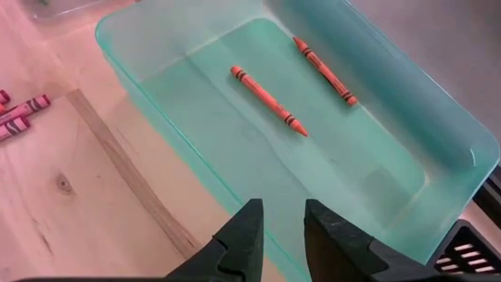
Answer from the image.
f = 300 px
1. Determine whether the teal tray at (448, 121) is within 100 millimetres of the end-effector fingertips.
no
